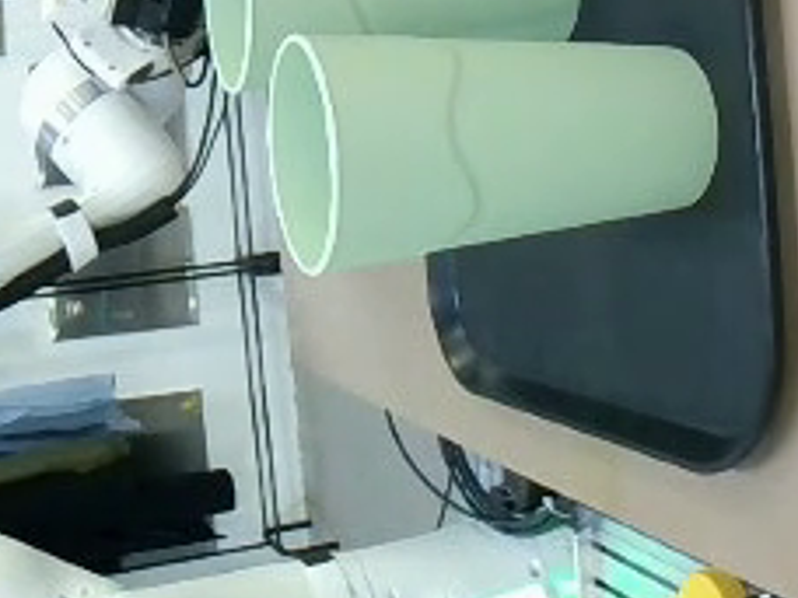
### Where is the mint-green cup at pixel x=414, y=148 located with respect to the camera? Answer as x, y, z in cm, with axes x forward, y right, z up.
(42.5, -0.1, 5.3)

